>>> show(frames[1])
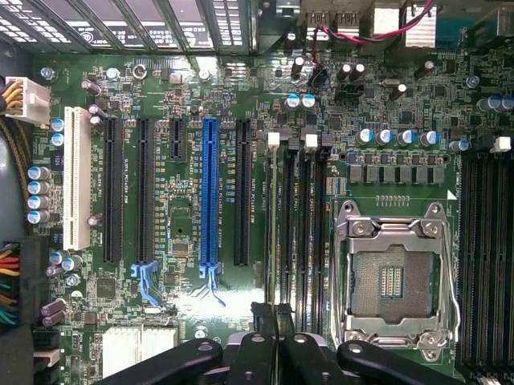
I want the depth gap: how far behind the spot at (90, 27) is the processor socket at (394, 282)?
2.9 cm
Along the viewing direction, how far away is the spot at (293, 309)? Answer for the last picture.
20.1 cm
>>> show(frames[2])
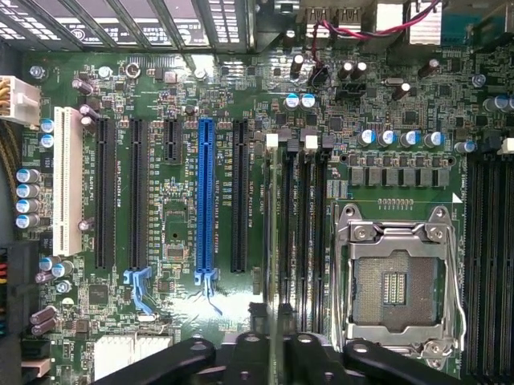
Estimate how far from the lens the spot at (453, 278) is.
19.2 cm
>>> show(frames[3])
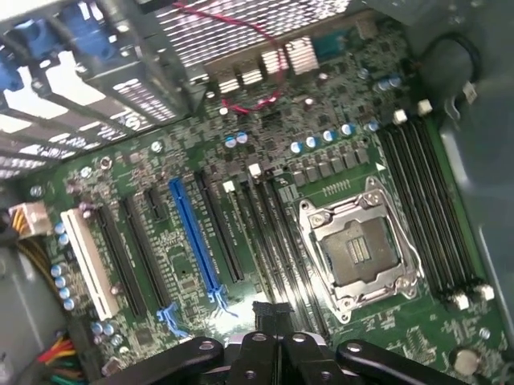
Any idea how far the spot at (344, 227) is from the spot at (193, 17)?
17.6 cm
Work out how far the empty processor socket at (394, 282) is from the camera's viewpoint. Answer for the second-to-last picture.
19.3 cm
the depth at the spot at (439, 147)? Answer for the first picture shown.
20.1 cm
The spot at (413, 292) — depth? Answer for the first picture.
20.0 cm
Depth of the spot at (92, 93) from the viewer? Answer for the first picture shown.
19.8 cm
